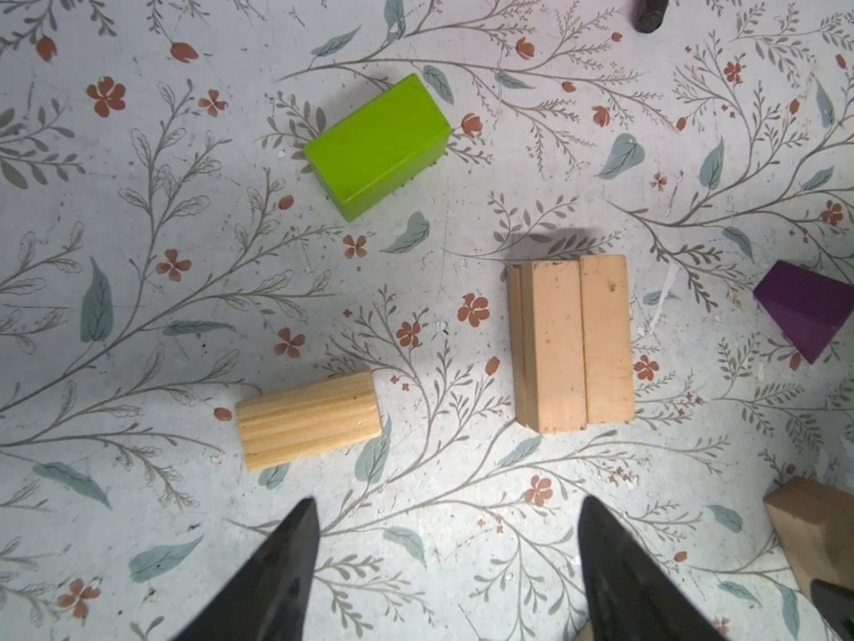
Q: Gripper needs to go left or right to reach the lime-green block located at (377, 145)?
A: left
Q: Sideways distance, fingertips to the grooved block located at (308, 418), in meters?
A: left by 0.062
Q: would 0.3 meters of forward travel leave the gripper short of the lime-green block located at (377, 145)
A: no
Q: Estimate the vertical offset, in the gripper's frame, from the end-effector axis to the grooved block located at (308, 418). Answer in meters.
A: down by 0.033
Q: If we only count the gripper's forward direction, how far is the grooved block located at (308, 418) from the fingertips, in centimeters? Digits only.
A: 7.2
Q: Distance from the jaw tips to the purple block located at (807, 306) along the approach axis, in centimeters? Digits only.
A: 12.7
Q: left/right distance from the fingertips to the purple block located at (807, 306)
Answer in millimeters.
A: right by 206
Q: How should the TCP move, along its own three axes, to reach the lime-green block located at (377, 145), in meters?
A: left by 0.029, up by 0.071, forward by 0.119
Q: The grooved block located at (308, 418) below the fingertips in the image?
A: no
